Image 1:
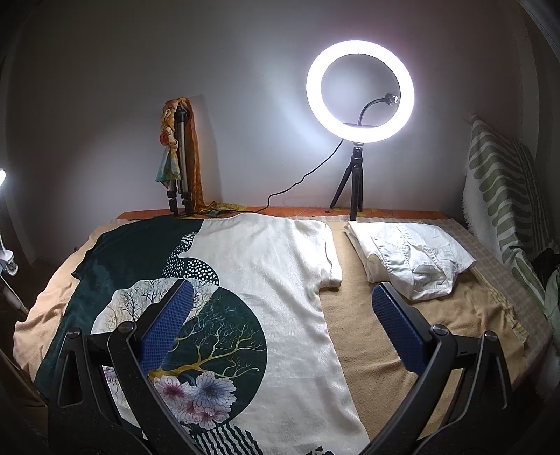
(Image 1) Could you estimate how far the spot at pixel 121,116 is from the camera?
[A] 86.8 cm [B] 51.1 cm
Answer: B
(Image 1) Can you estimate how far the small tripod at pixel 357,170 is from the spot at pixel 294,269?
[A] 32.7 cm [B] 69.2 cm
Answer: A
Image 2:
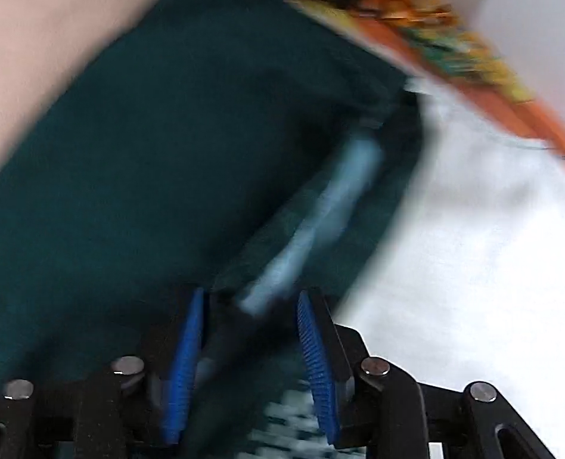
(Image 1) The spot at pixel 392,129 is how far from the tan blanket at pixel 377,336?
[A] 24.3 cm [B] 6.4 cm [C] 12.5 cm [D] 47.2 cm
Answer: D
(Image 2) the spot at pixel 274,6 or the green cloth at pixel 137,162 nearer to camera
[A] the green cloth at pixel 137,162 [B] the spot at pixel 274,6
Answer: A
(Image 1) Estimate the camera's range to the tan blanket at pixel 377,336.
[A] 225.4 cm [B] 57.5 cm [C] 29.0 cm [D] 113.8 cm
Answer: C
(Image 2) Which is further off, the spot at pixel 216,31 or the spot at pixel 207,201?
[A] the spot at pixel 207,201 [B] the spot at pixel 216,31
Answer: B
